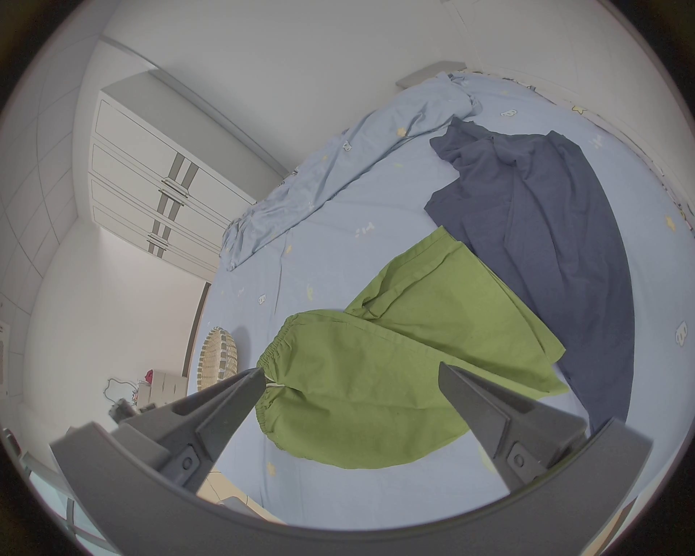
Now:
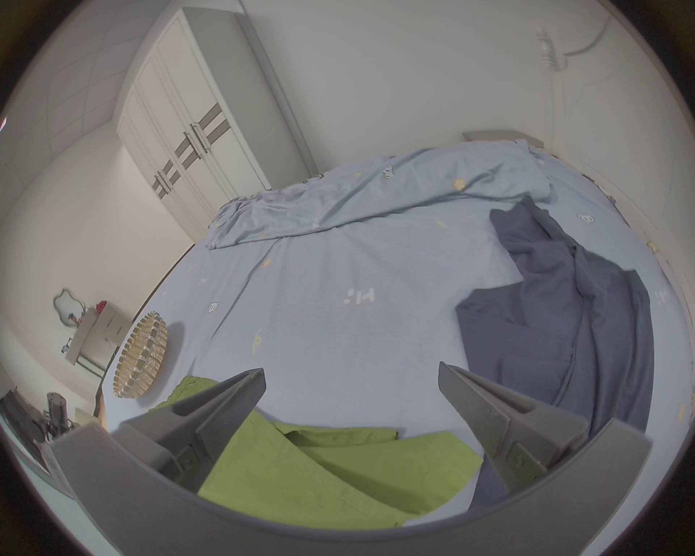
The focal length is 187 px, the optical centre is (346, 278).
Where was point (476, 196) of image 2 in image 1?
[417, 135]
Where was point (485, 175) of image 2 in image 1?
[417, 117]
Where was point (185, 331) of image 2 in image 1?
[247, 328]
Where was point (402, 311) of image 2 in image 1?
[393, 224]
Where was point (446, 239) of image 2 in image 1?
[405, 172]
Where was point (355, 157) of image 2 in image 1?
[313, 144]
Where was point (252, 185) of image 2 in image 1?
[239, 206]
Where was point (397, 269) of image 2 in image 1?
[380, 205]
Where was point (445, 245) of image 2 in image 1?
[405, 176]
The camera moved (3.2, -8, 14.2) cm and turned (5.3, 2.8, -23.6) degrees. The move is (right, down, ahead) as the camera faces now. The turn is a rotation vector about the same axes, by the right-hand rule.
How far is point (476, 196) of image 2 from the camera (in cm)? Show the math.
In image 1: (417, 135)
Lens distortion: too large to triangulate
Depth ≈ 37.8 cm
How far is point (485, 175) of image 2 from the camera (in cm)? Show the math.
In image 1: (417, 117)
Lens distortion: too large to triangulate
Depth ≈ 35.1 cm
